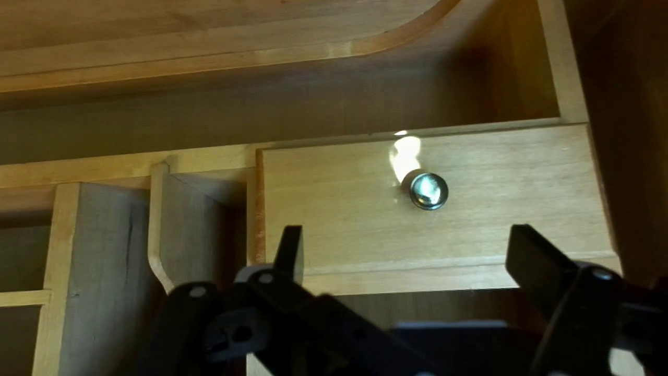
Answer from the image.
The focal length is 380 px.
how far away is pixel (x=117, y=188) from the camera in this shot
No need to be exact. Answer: 30 centimetres.
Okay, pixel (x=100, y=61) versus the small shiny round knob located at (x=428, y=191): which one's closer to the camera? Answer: The small shiny round knob located at (x=428, y=191).
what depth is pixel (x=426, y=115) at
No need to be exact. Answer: 41 centimetres.
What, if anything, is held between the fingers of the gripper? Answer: Nothing appears to be held.
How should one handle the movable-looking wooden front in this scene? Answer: Grasp its round fitting and pull gently.
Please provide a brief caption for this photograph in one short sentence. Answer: A black robotic gripper is positioned over wooden furniture with open compartments and a shiny knob.
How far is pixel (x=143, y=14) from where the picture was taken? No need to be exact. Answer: 34 centimetres.
